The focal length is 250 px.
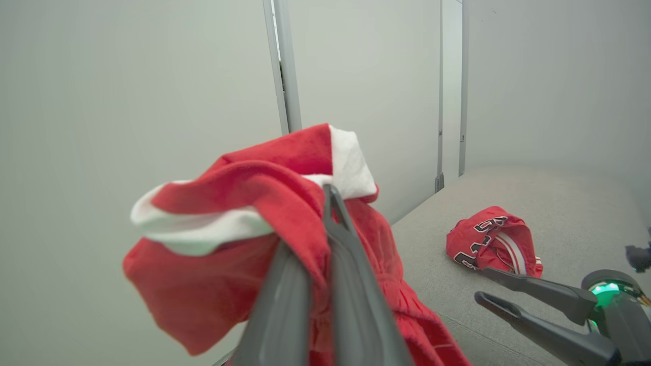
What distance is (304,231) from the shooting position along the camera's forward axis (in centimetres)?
7.3

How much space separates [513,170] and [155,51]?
1.297m

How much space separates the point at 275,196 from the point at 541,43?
141.7cm

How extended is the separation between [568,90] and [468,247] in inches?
40.61

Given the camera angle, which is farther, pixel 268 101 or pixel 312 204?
pixel 268 101

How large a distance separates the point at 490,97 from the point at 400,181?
0.602m

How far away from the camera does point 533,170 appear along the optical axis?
1.021m

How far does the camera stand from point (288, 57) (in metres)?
0.700

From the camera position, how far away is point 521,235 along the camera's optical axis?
434 mm

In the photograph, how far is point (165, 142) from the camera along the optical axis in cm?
52.0

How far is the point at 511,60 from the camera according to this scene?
43.08 inches

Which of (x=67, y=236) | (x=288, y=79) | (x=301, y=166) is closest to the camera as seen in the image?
(x=301, y=166)

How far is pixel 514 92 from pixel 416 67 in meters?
0.463

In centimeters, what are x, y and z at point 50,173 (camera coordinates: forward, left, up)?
(39.9, 47.3, 0.2)

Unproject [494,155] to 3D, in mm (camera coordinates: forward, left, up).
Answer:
(1276, -876, 99)

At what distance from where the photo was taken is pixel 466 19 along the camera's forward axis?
1160 mm

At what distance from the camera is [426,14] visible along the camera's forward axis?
119.7 centimetres

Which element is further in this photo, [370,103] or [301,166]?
[370,103]

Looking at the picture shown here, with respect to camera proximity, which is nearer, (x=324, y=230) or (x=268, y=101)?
(x=324, y=230)

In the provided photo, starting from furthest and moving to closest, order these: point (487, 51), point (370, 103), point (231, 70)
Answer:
1. point (487, 51)
2. point (370, 103)
3. point (231, 70)

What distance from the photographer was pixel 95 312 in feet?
1.525

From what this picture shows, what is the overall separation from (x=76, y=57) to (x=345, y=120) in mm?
710

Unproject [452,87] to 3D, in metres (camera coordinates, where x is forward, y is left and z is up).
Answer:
(1.315, -0.674, 0.466)
